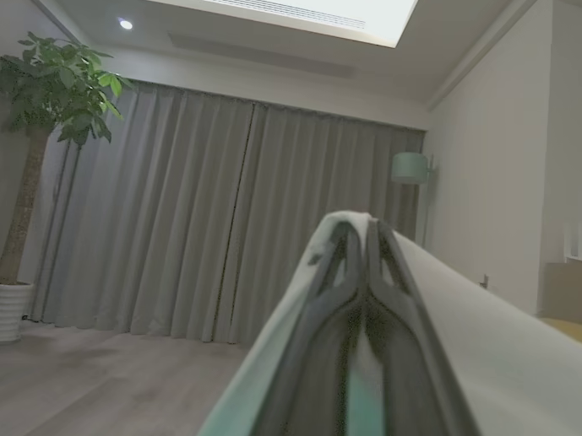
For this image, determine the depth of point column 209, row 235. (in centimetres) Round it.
Around 354 cm.
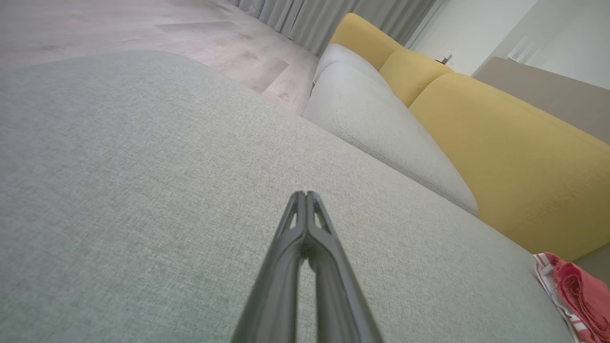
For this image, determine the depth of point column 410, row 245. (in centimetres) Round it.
Around 26 cm.
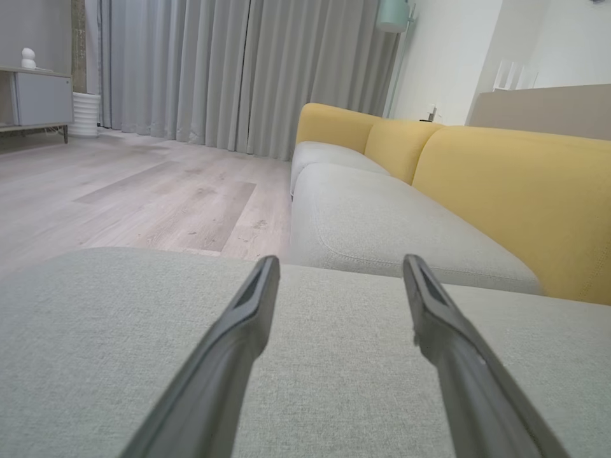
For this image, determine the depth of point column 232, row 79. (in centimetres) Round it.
Around 338 cm.
